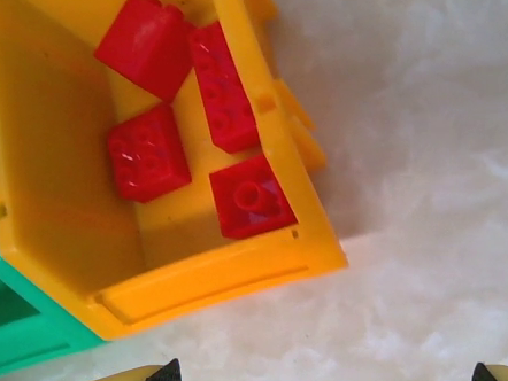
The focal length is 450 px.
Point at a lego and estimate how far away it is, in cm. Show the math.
Position in the image: (143, 46)
Edges: (131, 80), (175, 7)
Size in pixels = √((175 − 131)² + (80 − 7)²) = 85 px
Real size ≈ 4.2 cm
Distance from the camera = focal length × real size / size in pixels = 450 × 4.2 / 85 = 22.2 cm
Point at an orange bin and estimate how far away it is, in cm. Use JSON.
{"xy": [128, 266], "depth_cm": 22.9}
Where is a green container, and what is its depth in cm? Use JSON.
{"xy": [10, 327], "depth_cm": 20.8}
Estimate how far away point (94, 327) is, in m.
0.200
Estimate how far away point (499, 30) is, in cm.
21.3
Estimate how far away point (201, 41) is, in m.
0.227
